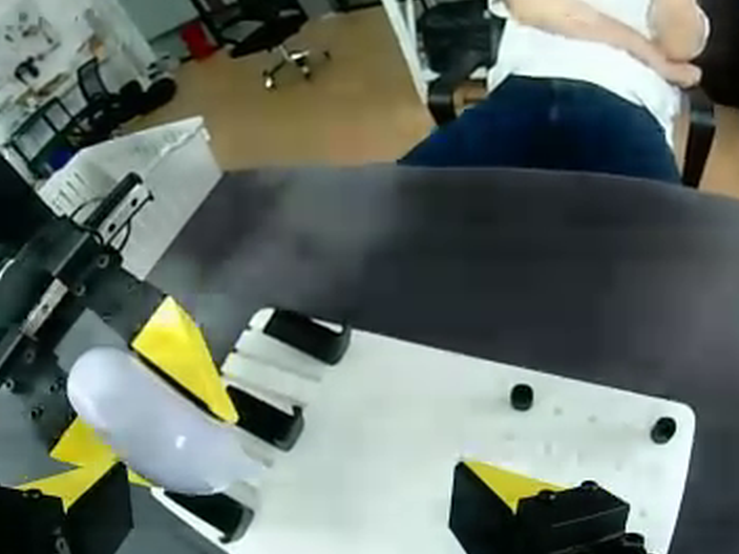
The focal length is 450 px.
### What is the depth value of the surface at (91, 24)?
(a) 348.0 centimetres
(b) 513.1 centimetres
a

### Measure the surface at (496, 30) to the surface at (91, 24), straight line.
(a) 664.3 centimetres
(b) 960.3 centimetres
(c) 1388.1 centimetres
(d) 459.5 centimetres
d

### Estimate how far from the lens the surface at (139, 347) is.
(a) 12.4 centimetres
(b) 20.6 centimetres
a

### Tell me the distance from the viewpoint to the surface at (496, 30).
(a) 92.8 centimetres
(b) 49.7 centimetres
a

